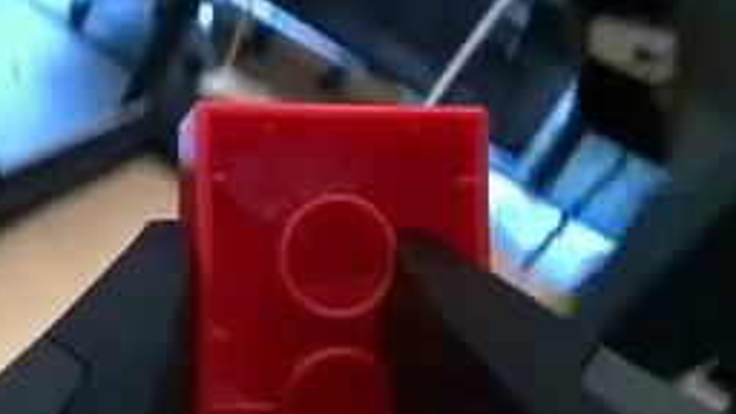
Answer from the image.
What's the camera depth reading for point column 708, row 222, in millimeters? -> approximately 150 millimetres
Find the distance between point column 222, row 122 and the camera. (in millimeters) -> approximately 96 millimetres
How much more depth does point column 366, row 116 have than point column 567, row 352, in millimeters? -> approximately 21 millimetres
